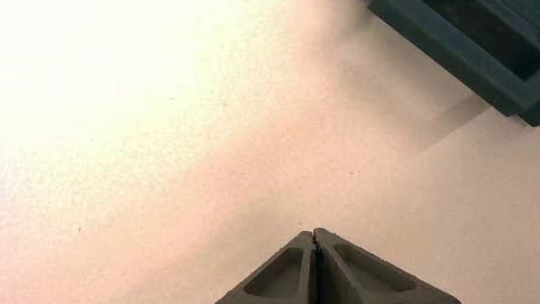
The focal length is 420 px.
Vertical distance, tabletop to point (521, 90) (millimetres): 85
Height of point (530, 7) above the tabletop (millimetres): 85
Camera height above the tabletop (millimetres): 318
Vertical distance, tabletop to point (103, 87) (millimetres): 0
